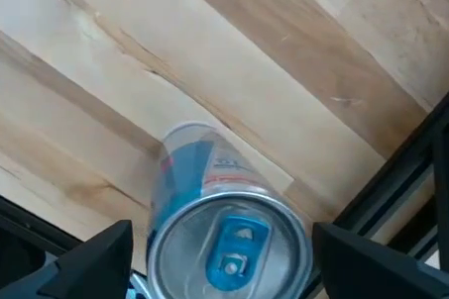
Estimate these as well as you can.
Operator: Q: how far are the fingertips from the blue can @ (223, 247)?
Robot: 0.9 cm.
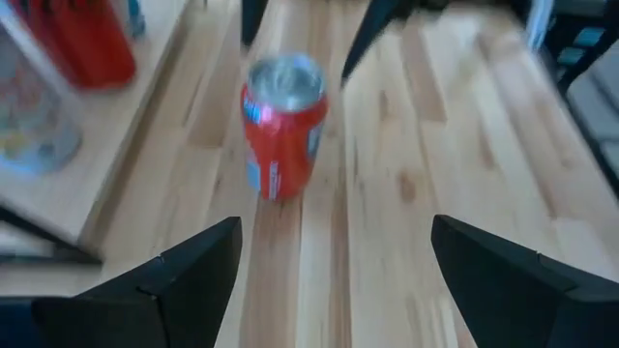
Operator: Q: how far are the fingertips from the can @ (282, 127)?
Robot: 11.8 cm.
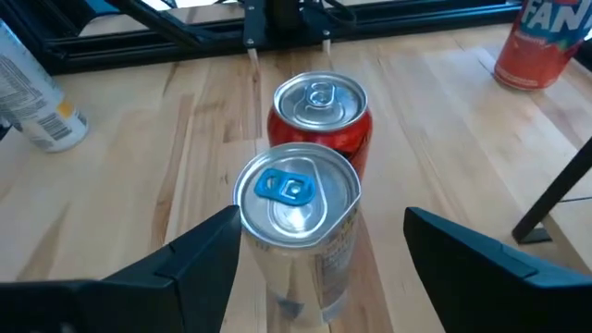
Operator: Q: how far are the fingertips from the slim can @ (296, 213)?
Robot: 1.9 cm.
